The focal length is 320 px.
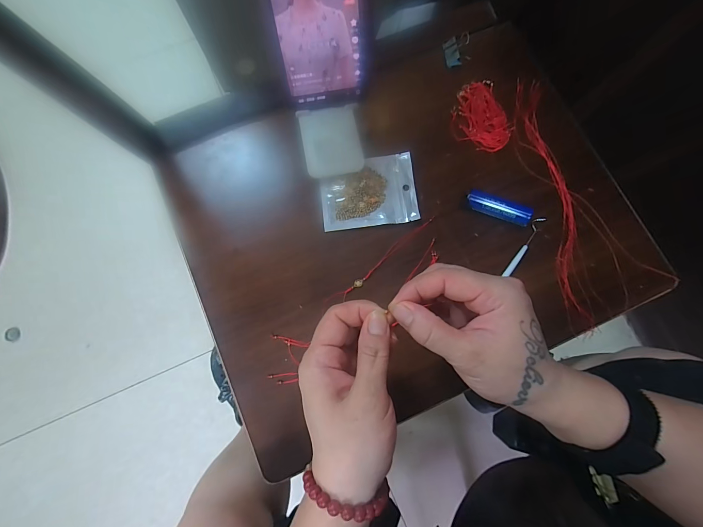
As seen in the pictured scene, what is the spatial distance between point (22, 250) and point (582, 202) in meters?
1.113

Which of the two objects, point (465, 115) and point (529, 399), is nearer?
point (529, 399)

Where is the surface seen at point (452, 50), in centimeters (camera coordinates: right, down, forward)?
(12.4, -26.1, 39.5)

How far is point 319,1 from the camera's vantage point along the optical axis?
271 mm

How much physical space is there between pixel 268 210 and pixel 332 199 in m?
0.075

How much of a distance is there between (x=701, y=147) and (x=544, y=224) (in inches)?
13.61

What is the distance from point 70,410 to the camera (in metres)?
0.711

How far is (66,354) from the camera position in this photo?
2.389 feet

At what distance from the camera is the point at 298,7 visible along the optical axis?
27.2 centimetres

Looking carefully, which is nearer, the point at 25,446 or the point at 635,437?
the point at 635,437

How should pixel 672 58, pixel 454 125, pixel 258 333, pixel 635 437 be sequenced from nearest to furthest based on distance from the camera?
pixel 635 437
pixel 258 333
pixel 454 125
pixel 672 58

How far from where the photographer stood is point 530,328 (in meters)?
0.200

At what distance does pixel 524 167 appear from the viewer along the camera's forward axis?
1.240ft

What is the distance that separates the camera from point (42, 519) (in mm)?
678

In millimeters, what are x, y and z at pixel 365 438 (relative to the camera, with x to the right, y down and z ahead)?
(8, 104, 192)

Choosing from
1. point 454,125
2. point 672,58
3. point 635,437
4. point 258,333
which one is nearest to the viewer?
point 635,437

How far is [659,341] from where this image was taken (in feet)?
2.171

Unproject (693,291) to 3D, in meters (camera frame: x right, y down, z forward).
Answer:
(0.576, 0.047, 0.543)

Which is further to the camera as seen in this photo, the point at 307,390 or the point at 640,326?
the point at 640,326

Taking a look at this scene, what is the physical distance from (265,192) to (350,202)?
10.0 cm

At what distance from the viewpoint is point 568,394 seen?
213mm

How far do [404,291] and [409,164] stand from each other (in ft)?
0.658

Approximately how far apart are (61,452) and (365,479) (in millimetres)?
860
